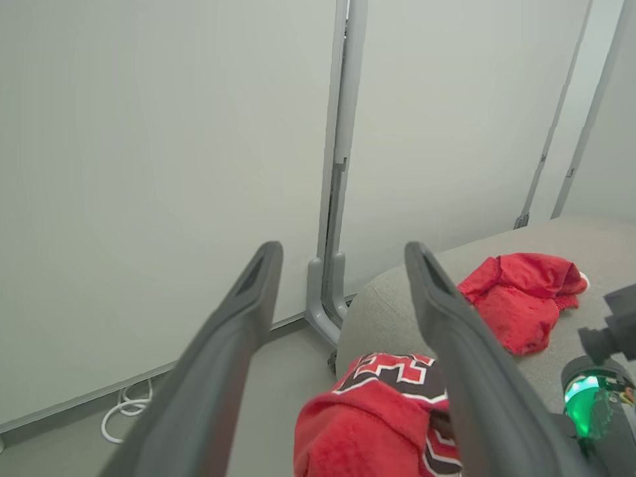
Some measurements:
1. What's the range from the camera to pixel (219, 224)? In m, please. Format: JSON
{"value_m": 0.665}
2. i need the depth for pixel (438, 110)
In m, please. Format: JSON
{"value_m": 0.849}
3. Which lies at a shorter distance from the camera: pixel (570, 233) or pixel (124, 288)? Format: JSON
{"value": "pixel (124, 288)"}
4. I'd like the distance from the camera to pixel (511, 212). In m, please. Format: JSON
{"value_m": 1.332}
